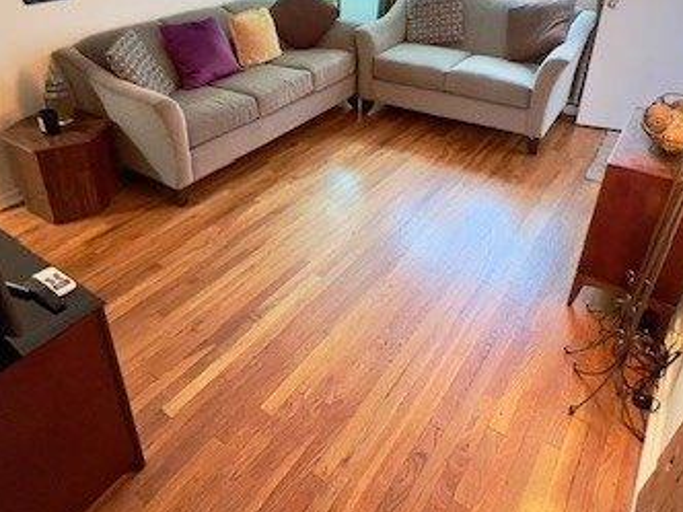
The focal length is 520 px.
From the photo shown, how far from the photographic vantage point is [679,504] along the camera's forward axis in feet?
2.98

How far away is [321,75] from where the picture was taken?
10.8 ft

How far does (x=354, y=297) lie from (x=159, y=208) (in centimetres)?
120

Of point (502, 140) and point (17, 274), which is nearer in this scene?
point (17, 274)

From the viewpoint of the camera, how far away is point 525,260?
2.45 metres

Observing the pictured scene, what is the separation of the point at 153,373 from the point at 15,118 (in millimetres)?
1712

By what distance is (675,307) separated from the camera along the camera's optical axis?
197cm

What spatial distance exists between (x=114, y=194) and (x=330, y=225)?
1.19 meters

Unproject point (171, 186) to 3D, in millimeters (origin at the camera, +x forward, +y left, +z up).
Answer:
(2606, 876, 374)

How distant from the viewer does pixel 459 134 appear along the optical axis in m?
3.54

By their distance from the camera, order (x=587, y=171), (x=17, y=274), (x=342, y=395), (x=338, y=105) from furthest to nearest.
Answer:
(x=338, y=105), (x=587, y=171), (x=342, y=395), (x=17, y=274)

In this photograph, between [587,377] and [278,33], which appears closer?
[587,377]

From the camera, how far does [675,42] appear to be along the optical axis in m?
3.17

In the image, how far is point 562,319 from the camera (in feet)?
7.06

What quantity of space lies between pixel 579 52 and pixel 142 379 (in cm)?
311

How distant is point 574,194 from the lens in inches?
115

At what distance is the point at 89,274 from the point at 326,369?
114cm

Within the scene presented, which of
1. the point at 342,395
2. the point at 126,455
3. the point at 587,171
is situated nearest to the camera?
the point at 126,455

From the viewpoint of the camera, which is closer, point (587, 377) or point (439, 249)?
point (587, 377)

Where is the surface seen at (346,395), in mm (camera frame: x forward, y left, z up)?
(1849, -9, -438)

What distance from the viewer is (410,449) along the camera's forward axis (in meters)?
1.71

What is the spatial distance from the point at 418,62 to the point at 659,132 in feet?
6.00

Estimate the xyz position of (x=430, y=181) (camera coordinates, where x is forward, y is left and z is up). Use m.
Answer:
(3.00, -0.51, 0.45)
